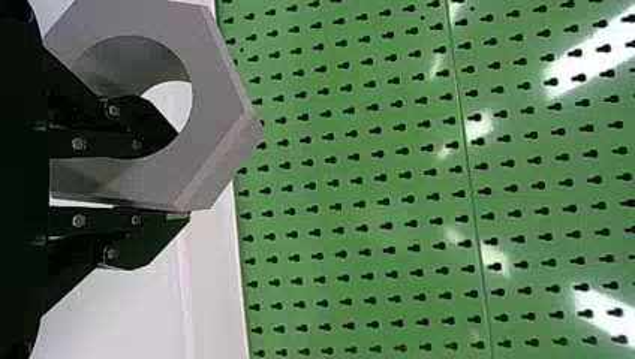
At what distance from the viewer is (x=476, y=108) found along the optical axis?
68.0 centimetres

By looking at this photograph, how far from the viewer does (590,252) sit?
0.63m

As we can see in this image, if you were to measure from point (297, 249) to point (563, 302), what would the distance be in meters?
0.55

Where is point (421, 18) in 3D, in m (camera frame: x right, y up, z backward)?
(0.226, 0.362, -0.708)

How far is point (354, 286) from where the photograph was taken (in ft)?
2.30

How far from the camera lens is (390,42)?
0.72 metres

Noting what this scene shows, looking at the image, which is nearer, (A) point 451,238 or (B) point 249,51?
(A) point 451,238

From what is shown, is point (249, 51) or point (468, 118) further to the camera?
point (249, 51)

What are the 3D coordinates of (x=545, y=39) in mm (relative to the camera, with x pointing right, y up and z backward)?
(472, 298, -666)

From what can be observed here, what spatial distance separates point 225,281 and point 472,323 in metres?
0.52

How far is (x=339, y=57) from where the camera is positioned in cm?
73.3

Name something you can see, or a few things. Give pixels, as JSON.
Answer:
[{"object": "nut", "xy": [216, 96]}]

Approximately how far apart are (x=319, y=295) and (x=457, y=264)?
0.30 m

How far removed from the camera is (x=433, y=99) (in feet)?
2.28

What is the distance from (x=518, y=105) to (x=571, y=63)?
132 mm

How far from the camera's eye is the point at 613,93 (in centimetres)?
64.1

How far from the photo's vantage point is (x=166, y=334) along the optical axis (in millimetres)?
528

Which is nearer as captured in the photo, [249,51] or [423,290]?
[423,290]
